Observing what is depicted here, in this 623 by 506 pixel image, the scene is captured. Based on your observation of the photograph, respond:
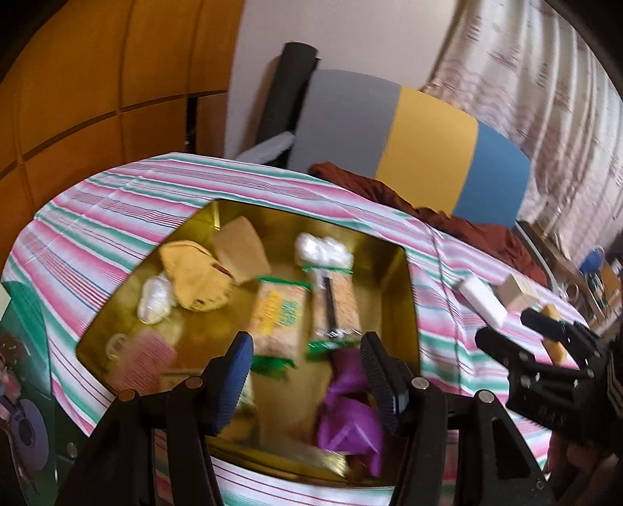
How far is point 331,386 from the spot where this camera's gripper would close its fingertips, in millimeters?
72

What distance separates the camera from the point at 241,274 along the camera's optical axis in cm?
25.2

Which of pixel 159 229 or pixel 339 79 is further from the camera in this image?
pixel 339 79

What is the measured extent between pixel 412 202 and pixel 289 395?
950 mm

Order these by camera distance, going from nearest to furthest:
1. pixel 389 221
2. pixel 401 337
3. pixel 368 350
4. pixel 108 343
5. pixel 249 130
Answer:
1. pixel 368 350
2. pixel 108 343
3. pixel 401 337
4. pixel 389 221
5. pixel 249 130

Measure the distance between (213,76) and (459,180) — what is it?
1.232m

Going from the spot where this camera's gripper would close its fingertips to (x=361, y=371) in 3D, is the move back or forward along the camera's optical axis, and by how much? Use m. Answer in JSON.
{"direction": "forward", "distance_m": 0.047}

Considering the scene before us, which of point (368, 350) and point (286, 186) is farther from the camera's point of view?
point (286, 186)

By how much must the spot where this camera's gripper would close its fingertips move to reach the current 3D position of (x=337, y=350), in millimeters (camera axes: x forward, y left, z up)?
(80, -29, -37)

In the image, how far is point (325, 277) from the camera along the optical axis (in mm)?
266

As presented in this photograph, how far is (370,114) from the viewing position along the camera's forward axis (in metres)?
0.774

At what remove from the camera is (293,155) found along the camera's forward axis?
0.925 meters

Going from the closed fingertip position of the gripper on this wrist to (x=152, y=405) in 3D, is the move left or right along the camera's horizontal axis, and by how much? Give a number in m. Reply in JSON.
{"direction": "left", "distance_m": 0.055}

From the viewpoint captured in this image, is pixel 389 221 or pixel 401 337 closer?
pixel 401 337

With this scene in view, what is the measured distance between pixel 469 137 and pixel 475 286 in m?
0.818

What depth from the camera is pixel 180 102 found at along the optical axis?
71.1 cm

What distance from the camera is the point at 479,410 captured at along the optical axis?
55mm

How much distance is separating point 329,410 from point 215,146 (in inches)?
53.64

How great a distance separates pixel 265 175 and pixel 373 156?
57.2 centimetres

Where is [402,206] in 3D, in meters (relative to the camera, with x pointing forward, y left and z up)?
(0.525, -0.230, 0.157)

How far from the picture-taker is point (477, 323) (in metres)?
0.286

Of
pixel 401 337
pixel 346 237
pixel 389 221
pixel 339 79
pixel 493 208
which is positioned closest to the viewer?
pixel 401 337

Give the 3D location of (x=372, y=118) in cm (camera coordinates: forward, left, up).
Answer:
(77.9, -26.0, 60.7)

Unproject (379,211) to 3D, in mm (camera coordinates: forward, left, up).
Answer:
(442, -144, 117)

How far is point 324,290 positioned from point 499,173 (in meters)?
1.068

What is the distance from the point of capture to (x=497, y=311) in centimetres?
28.6

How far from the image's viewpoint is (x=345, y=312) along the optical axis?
236mm
